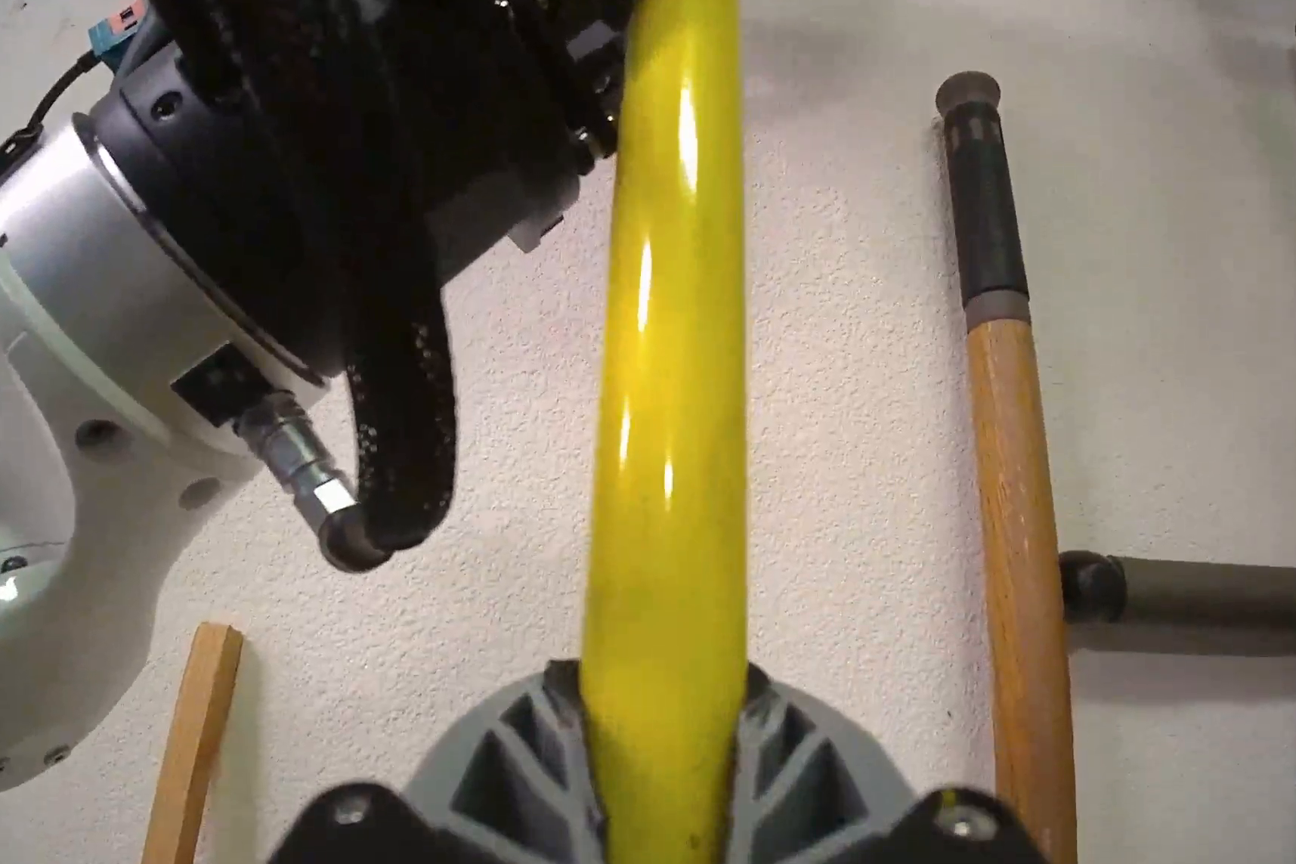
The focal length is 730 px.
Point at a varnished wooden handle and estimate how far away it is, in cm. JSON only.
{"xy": [1010, 443], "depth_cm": 35.3}
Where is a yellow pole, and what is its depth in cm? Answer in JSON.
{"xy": [661, 667], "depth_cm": 10.5}
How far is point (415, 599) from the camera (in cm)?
39.6
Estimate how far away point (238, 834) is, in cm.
36.2
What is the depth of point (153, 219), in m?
0.113
